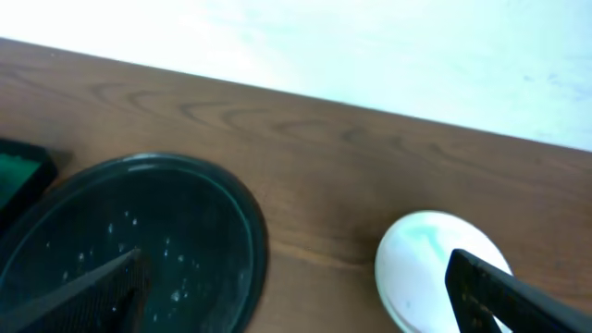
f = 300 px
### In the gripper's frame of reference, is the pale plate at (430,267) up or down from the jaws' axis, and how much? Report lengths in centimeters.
down 23.6 cm

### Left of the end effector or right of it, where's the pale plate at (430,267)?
right

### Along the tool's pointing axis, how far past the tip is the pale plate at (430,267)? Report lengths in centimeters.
about 25.4 cm

